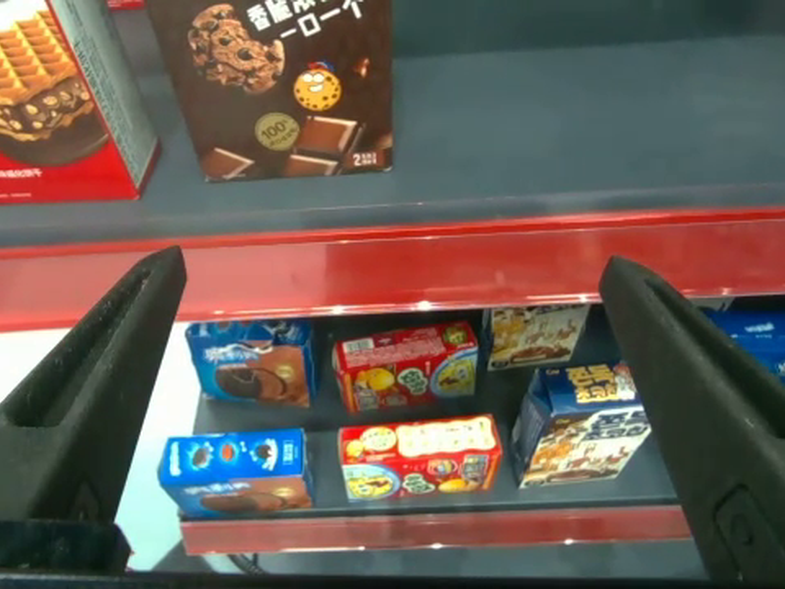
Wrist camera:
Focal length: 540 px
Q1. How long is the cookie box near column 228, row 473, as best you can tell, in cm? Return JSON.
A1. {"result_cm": 12.4}

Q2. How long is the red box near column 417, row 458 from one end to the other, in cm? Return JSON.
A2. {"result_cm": 13.6}

